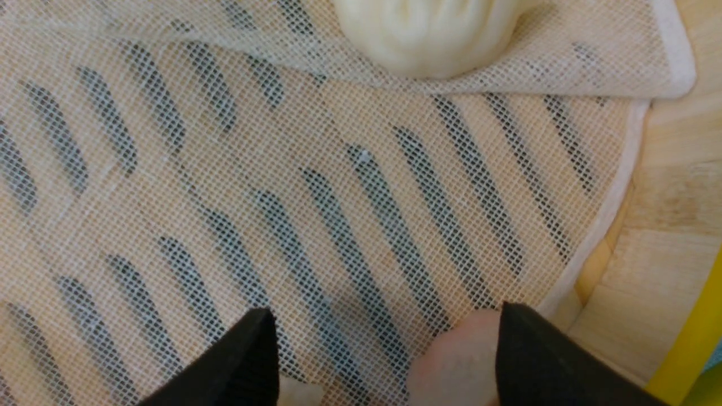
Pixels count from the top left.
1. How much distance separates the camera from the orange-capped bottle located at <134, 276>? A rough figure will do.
I don't see any orange-capped bottle in this image.
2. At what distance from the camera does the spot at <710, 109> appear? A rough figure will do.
The estimated depth of the spot at <710, 109> from the camera is 12 centimeters.
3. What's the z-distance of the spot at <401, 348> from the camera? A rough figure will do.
By my estimate, the spot at <401, 348> is 14 centimeters from the camera.
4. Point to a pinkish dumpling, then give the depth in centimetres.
<451, 360>, 13 centimeters
